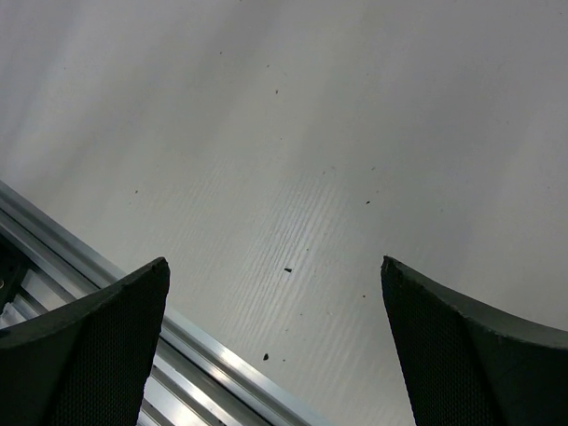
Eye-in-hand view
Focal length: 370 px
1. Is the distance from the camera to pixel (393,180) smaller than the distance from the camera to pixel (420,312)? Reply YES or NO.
NO
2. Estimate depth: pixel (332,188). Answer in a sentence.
The estimated depth of pixel (332,188) from the camera is 27.8 cm.
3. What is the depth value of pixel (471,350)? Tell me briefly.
The distance from the camera to pixel (471,350) is 8.0 cm.
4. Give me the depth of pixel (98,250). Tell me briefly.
The range from the camera to pixel (98,250) is 35.1 cm.
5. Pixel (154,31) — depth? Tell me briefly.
By my estimate, pixel (154,31) is 36.2 cm from the camera.
